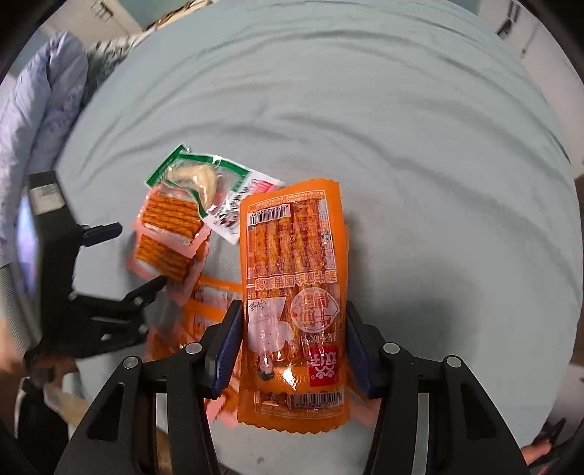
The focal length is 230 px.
How wide do my fingers need to spread to hold the long orange pack seen at (292, 233)?
Answer:
0.047 metres
Estimate the camera's range to the long orange pack seen at (292, 233).
Answer:
0.109 metres
How far is the green-and-white pack seen at (211, 188) to the long orange pack seen at (292, 233)?
Answer:
0.094 metres
